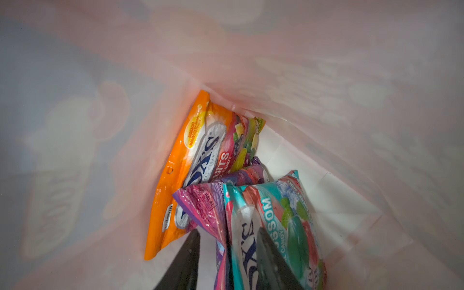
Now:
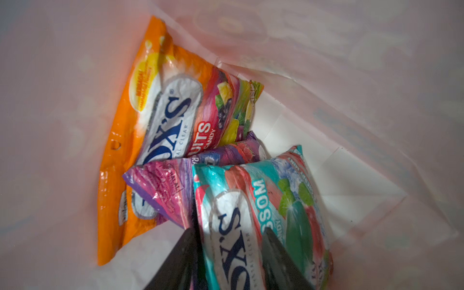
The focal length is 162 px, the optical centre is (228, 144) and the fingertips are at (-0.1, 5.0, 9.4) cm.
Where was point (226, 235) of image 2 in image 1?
[245, 240]
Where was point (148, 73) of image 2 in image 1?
[198, 123]
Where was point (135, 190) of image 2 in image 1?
[181, 206]
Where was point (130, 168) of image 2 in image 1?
[178, 189]
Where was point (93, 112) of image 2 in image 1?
[162, 149]
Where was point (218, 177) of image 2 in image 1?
[239, 194]
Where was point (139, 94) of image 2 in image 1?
[190, 136]
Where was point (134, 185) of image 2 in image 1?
[180, 203]
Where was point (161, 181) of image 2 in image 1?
[198, 201]
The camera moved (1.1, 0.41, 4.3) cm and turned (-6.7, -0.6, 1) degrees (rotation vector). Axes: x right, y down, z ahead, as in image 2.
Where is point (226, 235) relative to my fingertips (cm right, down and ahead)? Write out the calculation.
Same point in image 1: (245, 240)
Lens distortion: small, but non-square pixels can throw off triangulation
Depth by eye: about 8.0 cm
Right of the camera: about -0.1 cm
Down from the camera: about 4.2 cm
Offset = (right, down, depth) - fingertips = (-0.1, 4.2, 8.0) - (-0.1, 5.0, 9.4) = (0.0, -0.8, -1.4) cm
Between the fingers? maybe
